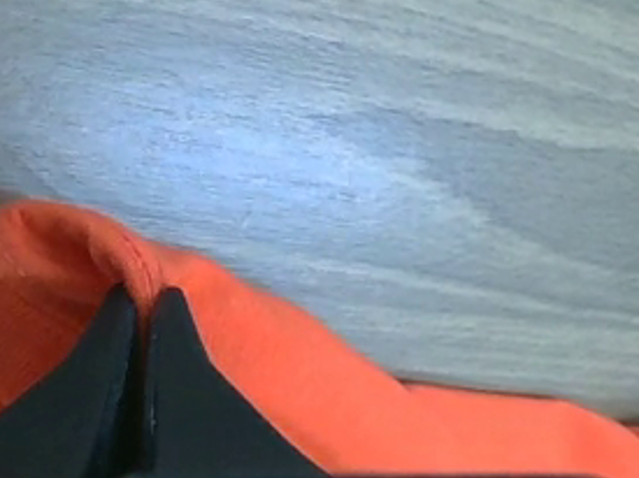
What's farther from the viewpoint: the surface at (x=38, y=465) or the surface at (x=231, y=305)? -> surface at (x=231, y=305)
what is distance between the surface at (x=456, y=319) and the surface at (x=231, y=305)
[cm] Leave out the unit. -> 6.2
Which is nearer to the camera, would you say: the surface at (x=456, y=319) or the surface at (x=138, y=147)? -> surface at (x=138, y=147)
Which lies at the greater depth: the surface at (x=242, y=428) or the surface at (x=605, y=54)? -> surface at (x=605, y=54)
